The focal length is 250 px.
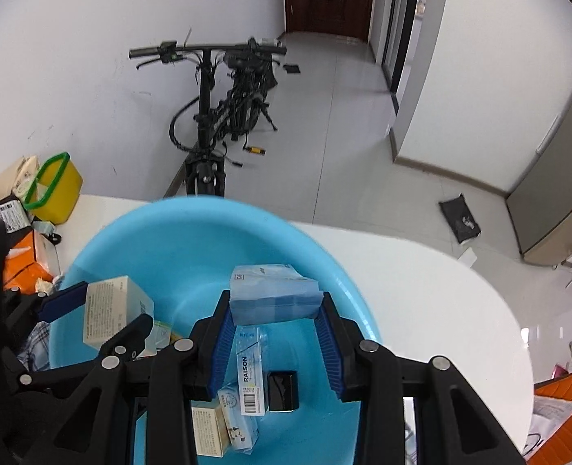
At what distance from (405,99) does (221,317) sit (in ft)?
5.230

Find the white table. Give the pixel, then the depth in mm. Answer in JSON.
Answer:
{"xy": [417, 287], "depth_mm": 311}

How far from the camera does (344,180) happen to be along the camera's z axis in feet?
4.464

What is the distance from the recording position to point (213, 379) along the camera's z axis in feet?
0.211

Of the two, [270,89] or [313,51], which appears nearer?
[270,89]

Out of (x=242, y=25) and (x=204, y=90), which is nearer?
(x=204, y=90)

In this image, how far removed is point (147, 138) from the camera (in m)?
0.972

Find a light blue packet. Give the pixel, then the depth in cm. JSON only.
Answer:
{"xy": [274, 299], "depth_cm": 10.6}

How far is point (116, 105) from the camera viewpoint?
2.349 feet

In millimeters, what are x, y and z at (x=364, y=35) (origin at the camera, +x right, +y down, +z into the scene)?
(1144, -2743, 2583)

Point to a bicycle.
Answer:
(217,115)

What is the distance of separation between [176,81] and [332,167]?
3.282ft

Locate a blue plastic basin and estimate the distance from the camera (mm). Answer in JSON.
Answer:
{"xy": [119, 246], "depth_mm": 195}

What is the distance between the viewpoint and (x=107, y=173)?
0.780 m

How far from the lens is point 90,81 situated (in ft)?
1.791

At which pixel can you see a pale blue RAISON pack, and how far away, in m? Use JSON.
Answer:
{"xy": [250, 372], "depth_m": 0.195}

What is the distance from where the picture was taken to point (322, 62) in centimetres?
221.4

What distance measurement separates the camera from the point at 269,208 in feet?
4.144

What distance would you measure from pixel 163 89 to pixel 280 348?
1231 mm

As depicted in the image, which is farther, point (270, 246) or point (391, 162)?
point (391, 162)

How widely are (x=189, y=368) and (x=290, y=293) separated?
5.5cm

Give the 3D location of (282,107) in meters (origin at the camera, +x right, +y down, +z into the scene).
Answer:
(-0.020, -0.946, 1.731)
